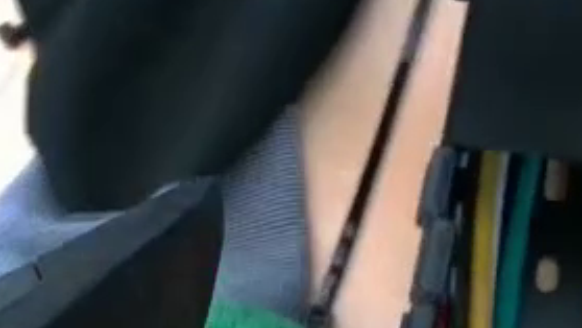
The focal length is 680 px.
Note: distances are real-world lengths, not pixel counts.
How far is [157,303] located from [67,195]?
82 millimetres

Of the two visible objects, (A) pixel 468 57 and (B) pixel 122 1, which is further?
(B) pixel 122 1

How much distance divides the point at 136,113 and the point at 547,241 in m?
0.099

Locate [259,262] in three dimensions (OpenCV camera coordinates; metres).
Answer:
(-0.006, 0.020, 0.148)

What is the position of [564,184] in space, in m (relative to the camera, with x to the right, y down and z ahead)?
(0.059, 0.005, 0.141)

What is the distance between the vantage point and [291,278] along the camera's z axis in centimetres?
14.8

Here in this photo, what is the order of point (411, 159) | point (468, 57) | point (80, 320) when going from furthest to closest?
1. point (411, 159)
2. point (468, 57)
3. point (80, 320)

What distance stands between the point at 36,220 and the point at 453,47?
103 millimetres

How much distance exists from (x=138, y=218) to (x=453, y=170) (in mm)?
52

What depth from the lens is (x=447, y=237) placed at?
0.111 meters

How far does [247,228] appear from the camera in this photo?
154 millimetres

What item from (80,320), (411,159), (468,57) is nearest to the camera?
(80,320)

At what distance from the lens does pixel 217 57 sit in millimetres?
167

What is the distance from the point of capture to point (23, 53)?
0.203 meters

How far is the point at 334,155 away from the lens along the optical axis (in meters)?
0.164

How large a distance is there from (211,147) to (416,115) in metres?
0.049

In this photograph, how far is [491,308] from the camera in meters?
0.122

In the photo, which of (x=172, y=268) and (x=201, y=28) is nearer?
(x=172, y=268)

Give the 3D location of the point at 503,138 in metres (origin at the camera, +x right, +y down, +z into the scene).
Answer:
(0.035, -0.004, 0.109)

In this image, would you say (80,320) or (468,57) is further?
(468,57)

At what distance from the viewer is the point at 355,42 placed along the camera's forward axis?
6.93 inches

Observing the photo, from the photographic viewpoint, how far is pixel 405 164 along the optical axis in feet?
0.521
